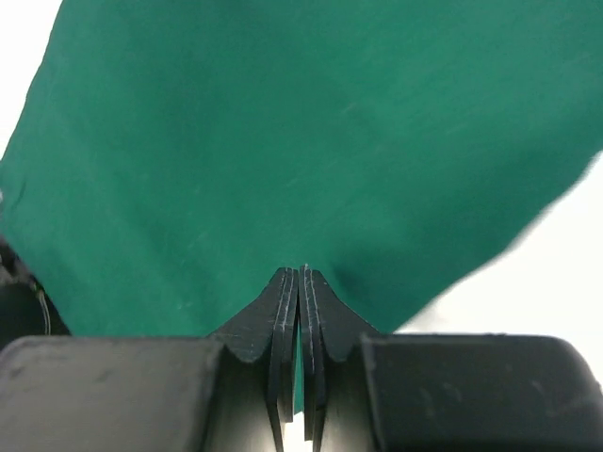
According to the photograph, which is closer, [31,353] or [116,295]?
[31,353]

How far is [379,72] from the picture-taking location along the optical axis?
16.7cm

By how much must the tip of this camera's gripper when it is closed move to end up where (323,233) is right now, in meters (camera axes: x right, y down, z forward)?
(0.015, -0.014, 0.042)

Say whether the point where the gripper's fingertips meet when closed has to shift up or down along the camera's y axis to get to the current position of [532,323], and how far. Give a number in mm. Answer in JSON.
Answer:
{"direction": "down", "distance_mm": 22}

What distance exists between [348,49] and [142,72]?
0.13 metres

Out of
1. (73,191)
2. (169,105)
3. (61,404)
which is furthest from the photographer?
(73,191)

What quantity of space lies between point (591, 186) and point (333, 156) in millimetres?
106

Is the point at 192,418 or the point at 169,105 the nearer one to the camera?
the point at 192,418

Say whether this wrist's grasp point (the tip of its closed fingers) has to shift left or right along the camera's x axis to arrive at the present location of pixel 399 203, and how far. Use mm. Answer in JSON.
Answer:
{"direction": "right", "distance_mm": 49}

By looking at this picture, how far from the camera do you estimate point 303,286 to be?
11.8cm

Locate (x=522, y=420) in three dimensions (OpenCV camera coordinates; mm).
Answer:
(18, 16, 29)

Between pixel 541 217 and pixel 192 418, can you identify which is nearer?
pixel 192 418

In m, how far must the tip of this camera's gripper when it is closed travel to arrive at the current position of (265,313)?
0.06

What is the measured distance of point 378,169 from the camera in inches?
6.84

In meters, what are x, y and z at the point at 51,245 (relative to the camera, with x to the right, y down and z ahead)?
(-0.208, 0.017, 0.307)

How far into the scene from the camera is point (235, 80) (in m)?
0.20

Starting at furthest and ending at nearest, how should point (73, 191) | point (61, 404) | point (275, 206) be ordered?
point (73, 191) → point (275, 206) → point (61, 404)

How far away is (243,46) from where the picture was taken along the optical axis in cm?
19.2

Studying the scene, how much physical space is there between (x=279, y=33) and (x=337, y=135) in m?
0.06

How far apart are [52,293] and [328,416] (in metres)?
0.34

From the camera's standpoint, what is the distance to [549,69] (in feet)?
0.45

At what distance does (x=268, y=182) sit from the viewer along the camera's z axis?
0.669 feet

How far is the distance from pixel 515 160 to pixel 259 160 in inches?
4.87

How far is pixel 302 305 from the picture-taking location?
10.3cm

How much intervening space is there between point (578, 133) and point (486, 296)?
0.238 feet

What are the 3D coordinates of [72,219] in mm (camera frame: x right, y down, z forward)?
(-178, -4, 288)

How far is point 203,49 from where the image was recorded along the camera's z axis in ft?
0.67
